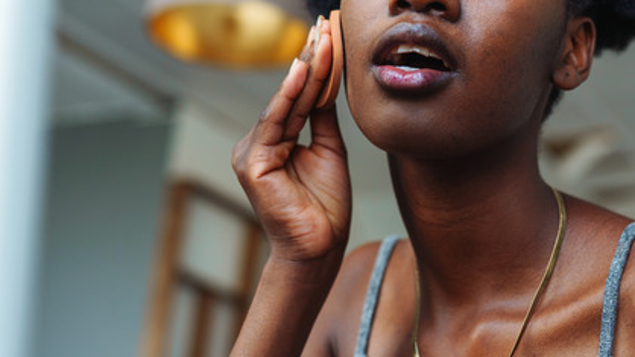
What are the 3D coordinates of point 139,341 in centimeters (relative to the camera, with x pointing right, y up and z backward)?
(-98, -90, -614)

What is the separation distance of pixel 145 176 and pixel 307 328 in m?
5.69

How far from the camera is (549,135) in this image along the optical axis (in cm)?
616

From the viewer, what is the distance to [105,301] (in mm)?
6363

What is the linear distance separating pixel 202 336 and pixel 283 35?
10.3 feet

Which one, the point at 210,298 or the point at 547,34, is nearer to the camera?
the point at 547,34

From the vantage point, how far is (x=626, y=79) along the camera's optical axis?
17.2 ft

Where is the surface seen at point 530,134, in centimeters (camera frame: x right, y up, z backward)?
(18, 4, -91)

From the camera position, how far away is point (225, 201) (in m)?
6.60

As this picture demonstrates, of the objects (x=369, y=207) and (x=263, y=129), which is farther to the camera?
(x=369, y=207)

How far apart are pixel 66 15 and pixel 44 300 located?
1.91 meters

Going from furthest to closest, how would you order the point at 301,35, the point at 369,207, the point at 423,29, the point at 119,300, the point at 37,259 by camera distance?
the point at 369,207 > the point at 119,300 > the point at 301,35 > the point at 423,29 > the point at 37,259

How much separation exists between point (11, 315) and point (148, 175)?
6070mm

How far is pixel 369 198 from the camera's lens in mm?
7522

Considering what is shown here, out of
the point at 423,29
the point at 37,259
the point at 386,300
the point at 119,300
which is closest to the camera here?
the point at 37,259

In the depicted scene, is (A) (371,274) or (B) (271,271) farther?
(A) (371,274)

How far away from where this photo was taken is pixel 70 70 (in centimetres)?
600

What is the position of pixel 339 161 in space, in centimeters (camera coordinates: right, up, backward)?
(2, 1, -94)

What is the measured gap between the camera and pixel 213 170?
22.0ft

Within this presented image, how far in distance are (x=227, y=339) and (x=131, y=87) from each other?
1.62 meters

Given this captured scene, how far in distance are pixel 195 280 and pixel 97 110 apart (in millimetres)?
1217

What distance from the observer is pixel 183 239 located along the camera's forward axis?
6287 mm

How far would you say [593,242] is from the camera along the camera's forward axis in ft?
2.93
